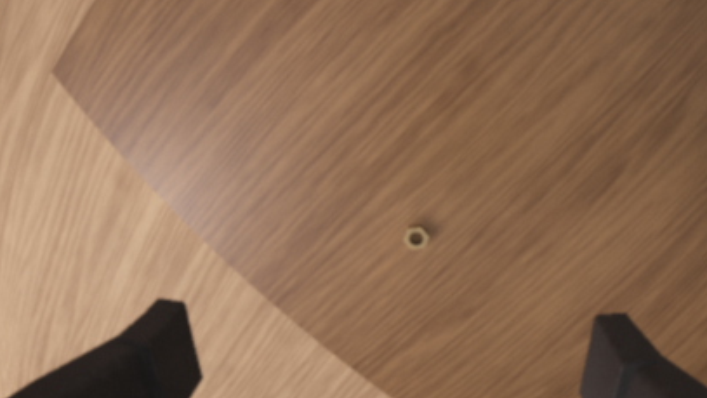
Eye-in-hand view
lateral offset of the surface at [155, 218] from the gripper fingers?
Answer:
left: 12 centimetres
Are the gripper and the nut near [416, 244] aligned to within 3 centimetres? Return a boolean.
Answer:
true
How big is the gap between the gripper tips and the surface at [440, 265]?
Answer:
10 centimetres
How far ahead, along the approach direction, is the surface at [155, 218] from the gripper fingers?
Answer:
10 centimetres
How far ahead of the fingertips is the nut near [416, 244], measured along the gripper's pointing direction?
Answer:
10 centimetres
